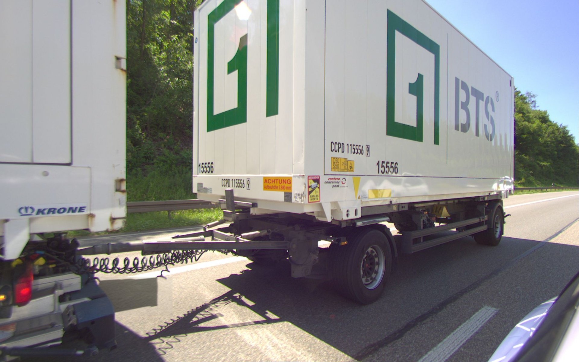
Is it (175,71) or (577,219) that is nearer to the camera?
(175,71)

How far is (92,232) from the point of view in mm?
7667

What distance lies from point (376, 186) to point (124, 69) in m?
2.79

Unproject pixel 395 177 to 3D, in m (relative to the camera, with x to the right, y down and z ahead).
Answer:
(1.41, 0.00, 3.84)

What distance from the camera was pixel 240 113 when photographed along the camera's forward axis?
426 cm

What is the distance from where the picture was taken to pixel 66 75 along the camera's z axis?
1.62m

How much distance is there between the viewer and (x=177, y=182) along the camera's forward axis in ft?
6.63

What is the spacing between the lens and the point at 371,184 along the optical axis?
3.51 metres

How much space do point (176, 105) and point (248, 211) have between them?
2075 millimetres

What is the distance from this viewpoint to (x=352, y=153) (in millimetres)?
3277

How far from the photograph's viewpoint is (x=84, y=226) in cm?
765

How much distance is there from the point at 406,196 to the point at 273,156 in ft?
6.38

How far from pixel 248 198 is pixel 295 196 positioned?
853mm

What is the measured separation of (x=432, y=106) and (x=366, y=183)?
2017mm

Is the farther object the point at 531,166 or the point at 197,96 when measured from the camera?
the point at 531,166

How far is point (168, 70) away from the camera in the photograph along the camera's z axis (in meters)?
1.97

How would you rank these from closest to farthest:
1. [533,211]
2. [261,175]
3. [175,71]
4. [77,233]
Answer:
[175,71], [261,175], [77,233], [533,211]

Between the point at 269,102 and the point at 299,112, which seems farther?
the point at 269,102

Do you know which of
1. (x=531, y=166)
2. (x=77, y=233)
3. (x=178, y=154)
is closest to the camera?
(x=178, y=154)

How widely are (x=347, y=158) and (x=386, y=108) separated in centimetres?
100

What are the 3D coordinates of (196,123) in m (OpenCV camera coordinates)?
(-0.61, -0.36, 2.05)

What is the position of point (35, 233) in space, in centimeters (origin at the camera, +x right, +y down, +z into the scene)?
(-593, 128, 708)

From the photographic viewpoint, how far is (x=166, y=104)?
1.96m
